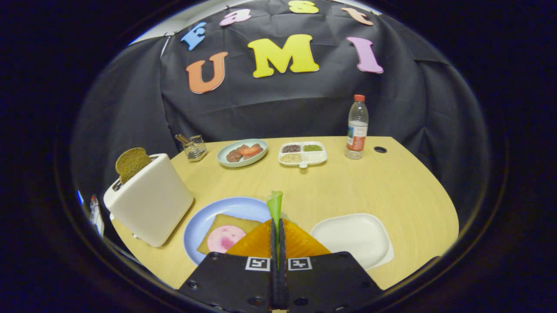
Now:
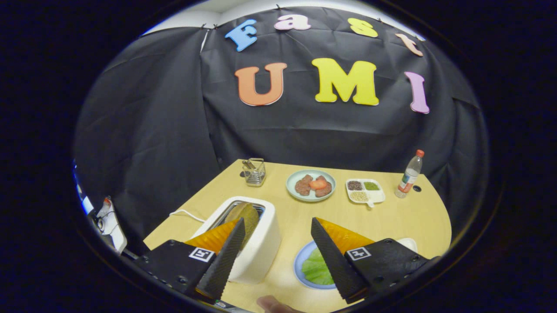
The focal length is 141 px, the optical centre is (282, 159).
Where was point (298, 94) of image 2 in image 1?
[238, 75]
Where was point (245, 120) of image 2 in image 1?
[195, 107]
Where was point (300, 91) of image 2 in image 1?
[240, 71]
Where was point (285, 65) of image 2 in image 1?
[226, 53]
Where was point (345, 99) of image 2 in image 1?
[282, 70]
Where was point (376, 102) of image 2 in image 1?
[316, 68]
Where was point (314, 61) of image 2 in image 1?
[250, 44]
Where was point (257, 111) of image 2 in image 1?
[205, 97]
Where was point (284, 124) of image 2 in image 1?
[227, 104]
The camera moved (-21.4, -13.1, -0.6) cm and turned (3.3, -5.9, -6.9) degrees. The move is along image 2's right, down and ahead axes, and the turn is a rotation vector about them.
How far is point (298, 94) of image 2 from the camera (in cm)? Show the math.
Same point in image 1: (238, 75)
Lens distortion: too large to triangulate
Depth by eye ≈ 68.5 cm
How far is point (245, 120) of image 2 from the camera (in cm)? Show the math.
Same point in image 1: (195, 107)
Lens distortion: too large to triangulate
Depth by eye ≈ 81.0 cm
